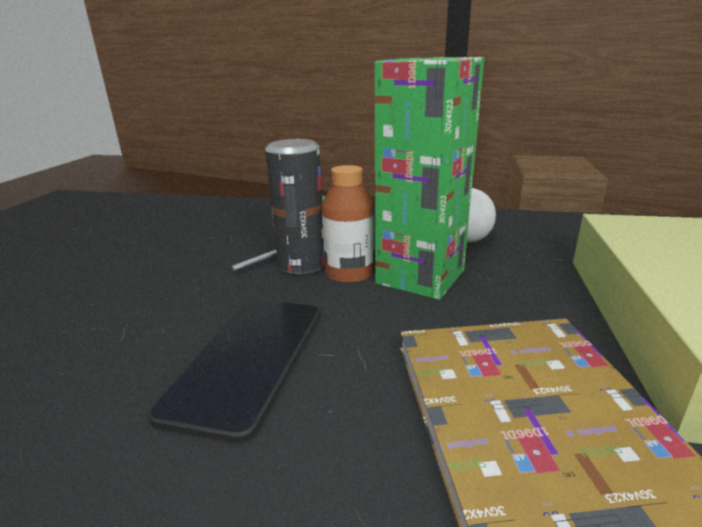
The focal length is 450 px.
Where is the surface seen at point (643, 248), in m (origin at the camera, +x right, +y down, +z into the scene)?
(0.249, -0.013, 0.382)

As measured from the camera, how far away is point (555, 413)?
0.270m

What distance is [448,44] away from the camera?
1.907 meters

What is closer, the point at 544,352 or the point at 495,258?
the point at 544,352

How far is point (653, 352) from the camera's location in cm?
30.1

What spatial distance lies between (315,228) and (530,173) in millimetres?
1965

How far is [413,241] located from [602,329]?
0.571 ft

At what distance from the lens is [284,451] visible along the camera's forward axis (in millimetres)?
270

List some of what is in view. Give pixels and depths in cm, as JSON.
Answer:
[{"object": "bottle", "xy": [348, 227], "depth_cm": 43.5}, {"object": "box", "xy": [425, 169], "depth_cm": 38.1}, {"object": "can", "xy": [297, 205], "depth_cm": 43.9}]

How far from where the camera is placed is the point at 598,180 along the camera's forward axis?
2054 mm

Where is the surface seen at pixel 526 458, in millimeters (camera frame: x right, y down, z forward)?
(94, 105, 242)

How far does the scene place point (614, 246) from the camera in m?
0.387

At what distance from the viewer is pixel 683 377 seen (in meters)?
0.264

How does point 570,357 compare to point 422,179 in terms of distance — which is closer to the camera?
point 570,357

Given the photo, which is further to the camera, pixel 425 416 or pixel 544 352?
pixel 544 352

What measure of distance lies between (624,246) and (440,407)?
0.770 ft

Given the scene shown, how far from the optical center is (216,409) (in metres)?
0.291

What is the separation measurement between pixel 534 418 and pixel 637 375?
4.36 inches
